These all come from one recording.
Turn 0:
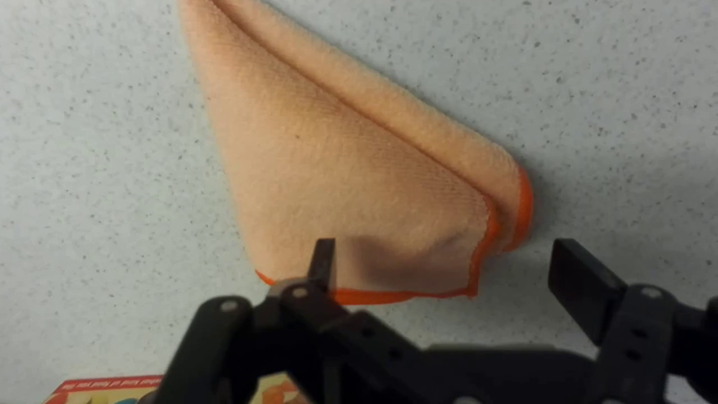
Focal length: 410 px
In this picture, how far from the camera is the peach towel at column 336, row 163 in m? 0.169 meters
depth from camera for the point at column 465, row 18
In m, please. 0.176 meters
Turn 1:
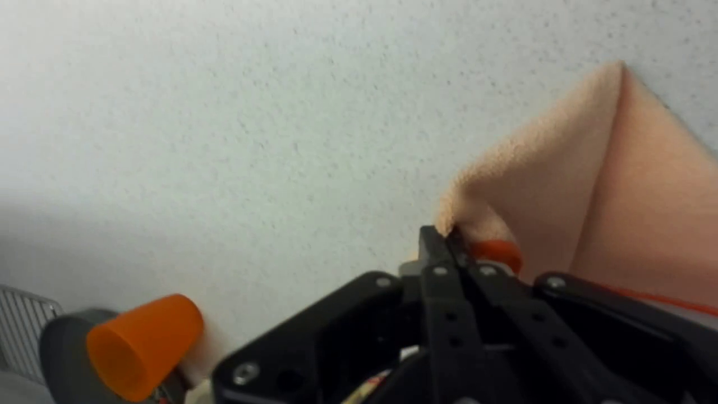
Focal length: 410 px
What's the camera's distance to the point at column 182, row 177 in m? 0.373 meters
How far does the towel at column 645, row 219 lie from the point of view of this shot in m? 0.227 meters
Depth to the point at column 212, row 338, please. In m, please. 0.431 meters
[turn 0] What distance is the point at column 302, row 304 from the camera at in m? 0.111 meters
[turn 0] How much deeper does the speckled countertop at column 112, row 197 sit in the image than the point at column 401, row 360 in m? 0.147 meters
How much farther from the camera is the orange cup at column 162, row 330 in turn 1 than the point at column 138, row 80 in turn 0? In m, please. 0.177 meters
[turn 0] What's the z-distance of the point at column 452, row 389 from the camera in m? 0.073 meters
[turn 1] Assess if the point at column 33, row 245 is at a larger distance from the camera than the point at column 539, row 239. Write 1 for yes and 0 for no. 1
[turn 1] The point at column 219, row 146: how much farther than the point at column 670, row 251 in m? 0.116 meters
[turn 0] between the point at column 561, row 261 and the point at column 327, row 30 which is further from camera The point at column 327, row 30
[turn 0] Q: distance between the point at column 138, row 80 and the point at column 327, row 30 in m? 0.099 meters
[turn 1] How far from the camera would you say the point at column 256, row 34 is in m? 0.297 meters
